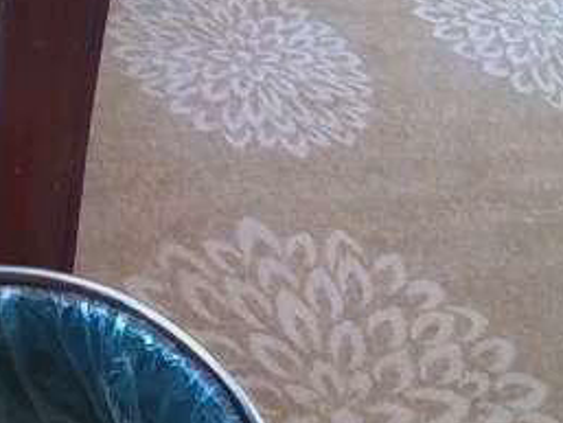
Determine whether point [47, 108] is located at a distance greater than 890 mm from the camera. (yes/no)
No
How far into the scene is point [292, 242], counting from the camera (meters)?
I'd estimate 0.829 m.
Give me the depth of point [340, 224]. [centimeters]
I'd say 87.0 cm.
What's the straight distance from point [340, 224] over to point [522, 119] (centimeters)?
My estimate is 38.6 cm.
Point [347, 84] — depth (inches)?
41.3 in from the camera.
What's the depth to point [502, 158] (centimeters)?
Estimated at 105.8 cm.
